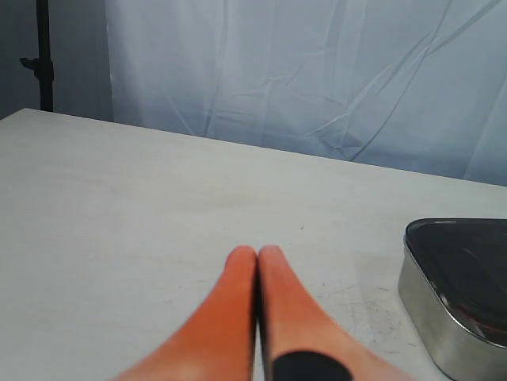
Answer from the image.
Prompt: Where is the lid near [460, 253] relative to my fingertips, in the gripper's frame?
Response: right: 194 mm, then down: 129 mm, then forward: 219 mm

